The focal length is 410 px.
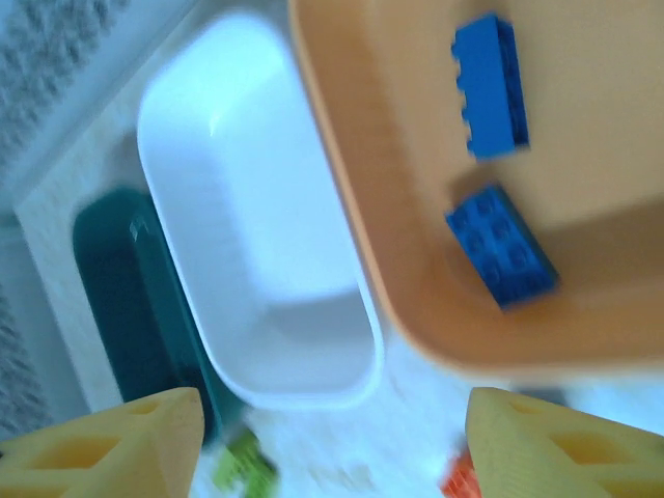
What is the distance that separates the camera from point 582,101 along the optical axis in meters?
0.200

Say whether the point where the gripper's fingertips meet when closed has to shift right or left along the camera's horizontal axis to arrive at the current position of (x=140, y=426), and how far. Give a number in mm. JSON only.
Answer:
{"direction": "left", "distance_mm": 34}

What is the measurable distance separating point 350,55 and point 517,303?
168 mm

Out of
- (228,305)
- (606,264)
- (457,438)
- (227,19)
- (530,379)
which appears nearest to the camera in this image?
(530,379)

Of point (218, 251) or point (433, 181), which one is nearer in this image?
point (433, 181)

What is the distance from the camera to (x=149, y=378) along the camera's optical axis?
0.444m

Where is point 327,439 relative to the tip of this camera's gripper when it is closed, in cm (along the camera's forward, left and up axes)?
(26.8, 0.5, -13.0)

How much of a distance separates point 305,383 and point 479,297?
0.136 metres

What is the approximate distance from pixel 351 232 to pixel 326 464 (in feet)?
0.830

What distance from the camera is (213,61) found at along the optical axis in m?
0.271

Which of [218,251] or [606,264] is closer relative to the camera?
[606,264]

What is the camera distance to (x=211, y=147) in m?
0.338

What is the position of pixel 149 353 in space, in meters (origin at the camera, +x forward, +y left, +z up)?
(0.450, 0.202, -0.111)

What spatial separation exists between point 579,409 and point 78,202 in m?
0.574

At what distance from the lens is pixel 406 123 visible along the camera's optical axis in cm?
25.1

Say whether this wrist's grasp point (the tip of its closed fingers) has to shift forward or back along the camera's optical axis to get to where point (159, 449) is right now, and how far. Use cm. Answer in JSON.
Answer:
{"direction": "back", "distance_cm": 2.1}

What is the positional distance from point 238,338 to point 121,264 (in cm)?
19.1

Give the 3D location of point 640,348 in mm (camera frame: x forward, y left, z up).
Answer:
(171, -131, -40)

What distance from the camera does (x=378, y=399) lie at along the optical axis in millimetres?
319

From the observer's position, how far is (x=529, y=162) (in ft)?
0.720

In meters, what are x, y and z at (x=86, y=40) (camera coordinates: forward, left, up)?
(0.346, 0.210, 0.182)

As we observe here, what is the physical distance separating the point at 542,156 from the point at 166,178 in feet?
0.863

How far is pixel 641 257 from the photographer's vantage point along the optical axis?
200 millimetres

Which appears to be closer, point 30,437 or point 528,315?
point 30,437

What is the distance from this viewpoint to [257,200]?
1.110 ft

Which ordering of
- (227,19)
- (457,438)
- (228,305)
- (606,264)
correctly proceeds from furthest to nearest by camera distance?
(228,305) → (457,438) → (227,19) → (606,264)

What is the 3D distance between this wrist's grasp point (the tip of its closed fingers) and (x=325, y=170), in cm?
14.9
